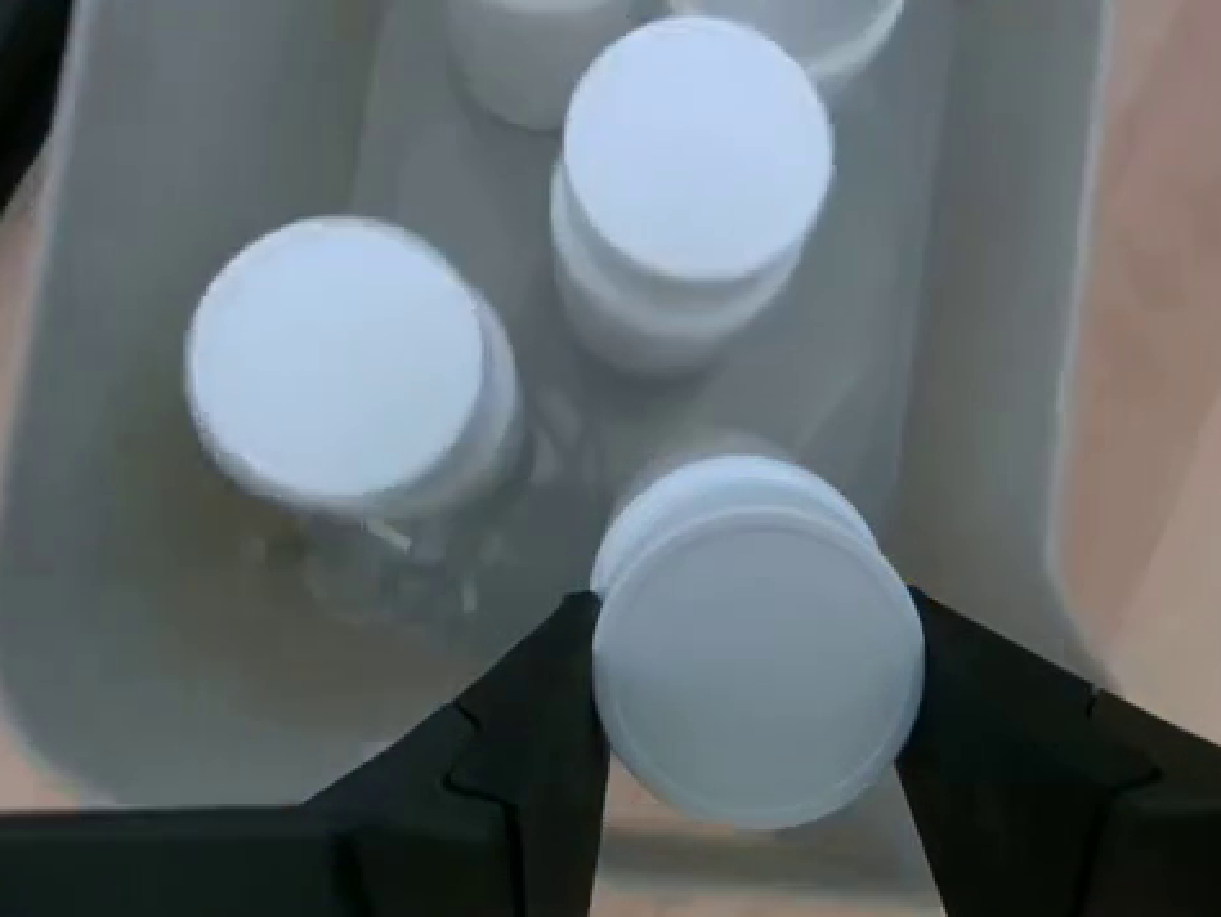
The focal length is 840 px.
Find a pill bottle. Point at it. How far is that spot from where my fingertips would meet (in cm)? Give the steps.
Where the fingertips would meet: pixel (735, 618), depth ~ 11.0 cm
Pill bottle: pixel (756, 655), depth ~ 8.6 cm
Ahead = object depth - fingertip depth = 8.6 - 11.0 = -2.4 cm
Right of the fingertips ~ 0.0 cm
Down from the fingertips ~ 0.0 cm
Straight-line distance = sqrt(ahead**2 + right**2 + down**2) = sqrt((-2.4)**2 + 0.0**2 + 0.0**2) = 2.4 cm
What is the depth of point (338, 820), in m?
0.04
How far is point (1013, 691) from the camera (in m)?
0.07
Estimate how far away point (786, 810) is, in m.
0.09
